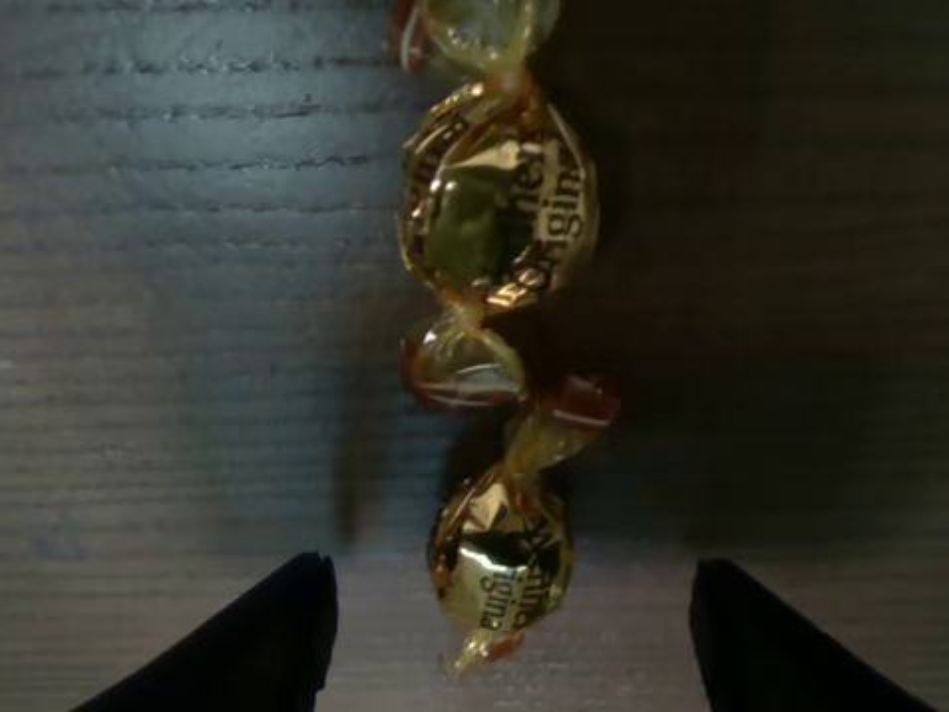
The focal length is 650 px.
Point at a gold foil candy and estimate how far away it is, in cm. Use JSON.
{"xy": [500, 549], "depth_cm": 9.0}
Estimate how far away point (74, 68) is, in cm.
7.4
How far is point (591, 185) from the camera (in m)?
0.074
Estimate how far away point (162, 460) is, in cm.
9.7
